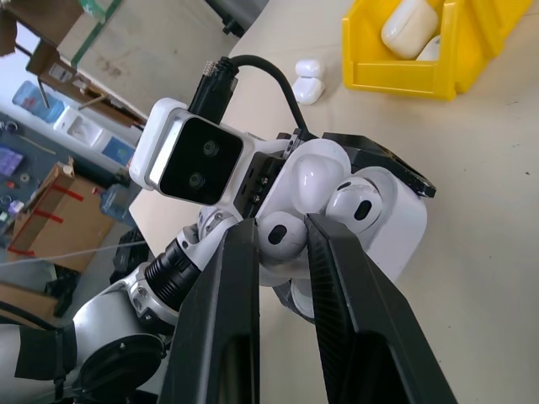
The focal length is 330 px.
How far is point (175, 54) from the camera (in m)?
1.114
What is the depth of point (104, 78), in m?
1.028
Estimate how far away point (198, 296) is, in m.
0.067
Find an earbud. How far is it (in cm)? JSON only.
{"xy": [354, 205], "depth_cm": 11.5}
